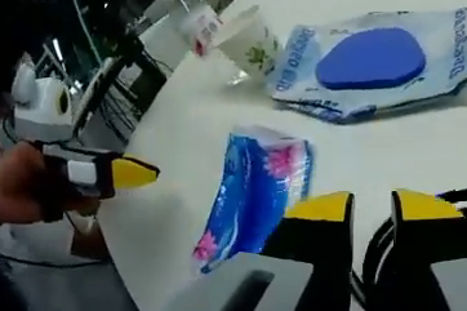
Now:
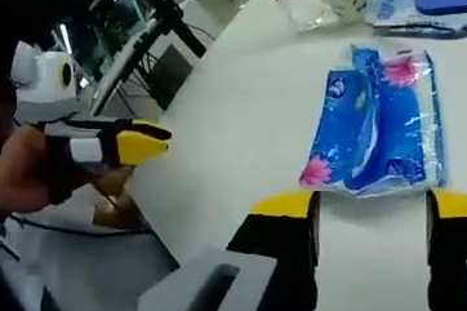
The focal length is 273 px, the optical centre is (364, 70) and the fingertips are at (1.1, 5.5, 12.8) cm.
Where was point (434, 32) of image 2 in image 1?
[324, 114]
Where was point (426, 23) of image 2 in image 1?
[316, 102]
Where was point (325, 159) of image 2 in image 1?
[214, 236]
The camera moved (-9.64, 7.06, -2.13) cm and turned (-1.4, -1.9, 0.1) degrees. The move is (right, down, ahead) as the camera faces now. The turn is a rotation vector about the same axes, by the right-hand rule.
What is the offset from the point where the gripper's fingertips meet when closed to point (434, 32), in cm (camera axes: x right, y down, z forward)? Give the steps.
Same point in image 1: (324, 114)
Lens distortion: small
Without the rotation = (324, 114) rotated by (1.4, 1.9, -0.1) degrees = (333, 107)
Shift in x = 333 − 434 = -101 px
Pixels from centre = 333 − 364 = -31 px
Depth = (focal length × move right − pixels from centre × move ahead) ÷ shift = (273 × (-9.64) − (-31) × (-2.13)) ÷ (-101) = (-2631.72 − 66.03) ÷ (-101) = -2697.75 ÷ (-101) = 26.7 cm
Right of the camera ≈ 7.0 cm
Down from the camera ≈ -3.8 cm
From the fingertips = (right, down, depth) − fingertips = (7.0, -3.8, 26.7) − (1.1, 5.5, 12.8) = (5.9, -9.3, 13.9) cm
Between the fingers? no
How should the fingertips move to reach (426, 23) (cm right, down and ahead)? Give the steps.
Same point in image 1: (316, 102)
Lens distortion: small
Without the rotation = (316, 102) rotated by (1.4, 1.9, -0.1) degrees = (325, 95)
Shift in x = 325 − 426 = -101 px
Pixels from centre = 325 − 364 = -39 px
Depth = (focal length × move right − pixels from centre × move ahead) ÷ shift = (273 × (-9.64) − (-39) × (-2.13)) ÷ (-101) = (-2631.72 − 83.07) ÷ (-101) = -2714.79 ÷ (-101) = 26.9 cm
Right of the camera = (x − centre x) × depth ÷ focal length = (426 − 364) × 26.9 ÷ 273 = 6.1 cm
Down from the camera = (y − centre y) × depth ÷ focal length = (23 − 70) × 26.9 ÷ 273 = -4.6 cm
From the fingertips = (right, down, depth) − fingertips = (6.1, -4.6, 26.9) − (1.1, 5.5, 12.8) = (5.0, -10.1, 14.1) cm
Between the fingers? no
